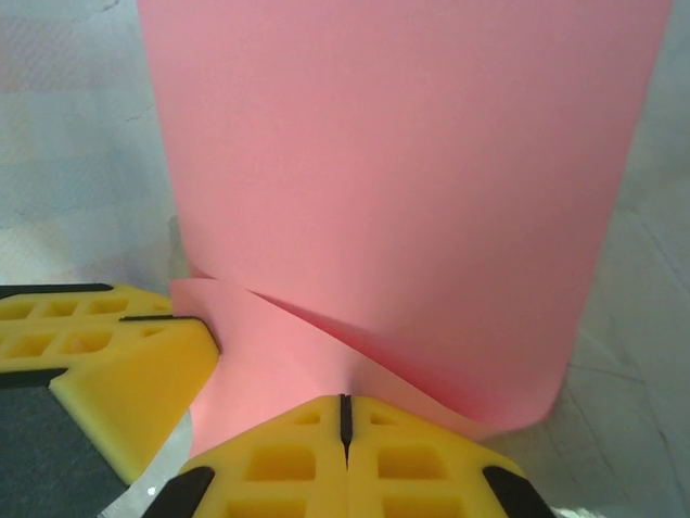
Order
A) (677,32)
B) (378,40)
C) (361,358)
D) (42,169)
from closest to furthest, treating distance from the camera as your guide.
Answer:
(677,32)
(378,40)
(361,358)
(42,169)

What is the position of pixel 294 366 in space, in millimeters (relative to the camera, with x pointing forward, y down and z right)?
(104, 26, -12)

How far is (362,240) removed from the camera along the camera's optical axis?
0.081 m

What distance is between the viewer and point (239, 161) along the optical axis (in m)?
0.095

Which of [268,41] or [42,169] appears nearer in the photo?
[268,41]

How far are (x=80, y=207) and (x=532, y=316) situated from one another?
0.532 ft

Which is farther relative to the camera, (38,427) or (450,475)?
(38,427)

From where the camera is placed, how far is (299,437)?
72mm

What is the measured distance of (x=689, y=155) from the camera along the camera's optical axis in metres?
0.049

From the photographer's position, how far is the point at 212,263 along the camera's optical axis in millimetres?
113

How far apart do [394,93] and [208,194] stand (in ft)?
0.187

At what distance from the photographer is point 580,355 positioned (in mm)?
63

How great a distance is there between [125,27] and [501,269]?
107mm

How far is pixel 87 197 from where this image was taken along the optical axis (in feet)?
0.503

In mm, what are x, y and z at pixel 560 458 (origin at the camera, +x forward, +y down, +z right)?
(71, 33, 36)

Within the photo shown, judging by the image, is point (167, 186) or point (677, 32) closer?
point (677, 32)

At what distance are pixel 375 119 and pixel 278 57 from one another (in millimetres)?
25

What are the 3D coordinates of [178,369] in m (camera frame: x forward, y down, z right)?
(0.112, 0.029, -0.044)

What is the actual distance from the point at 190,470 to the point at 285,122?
0.063 metres

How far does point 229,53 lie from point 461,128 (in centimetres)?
5.3

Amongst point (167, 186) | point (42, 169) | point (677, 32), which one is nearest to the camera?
point (677, 32)

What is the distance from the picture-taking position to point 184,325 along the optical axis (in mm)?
115

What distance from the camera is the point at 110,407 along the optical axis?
0.096 metres
